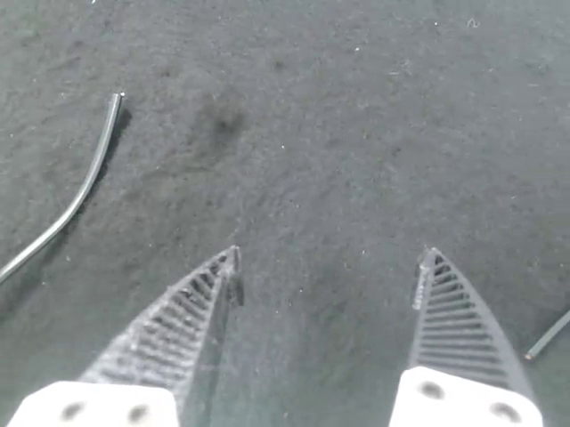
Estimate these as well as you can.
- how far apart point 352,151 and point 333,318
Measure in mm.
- About 77 millimeters
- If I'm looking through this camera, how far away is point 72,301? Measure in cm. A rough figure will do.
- About 17 centimeters
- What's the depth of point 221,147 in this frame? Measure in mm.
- About 190 millimeters
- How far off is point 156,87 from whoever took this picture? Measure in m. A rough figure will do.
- About 0.20 meters
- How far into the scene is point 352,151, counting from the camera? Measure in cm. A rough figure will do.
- About 19 centimeters
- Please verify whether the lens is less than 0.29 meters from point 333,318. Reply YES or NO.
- YES
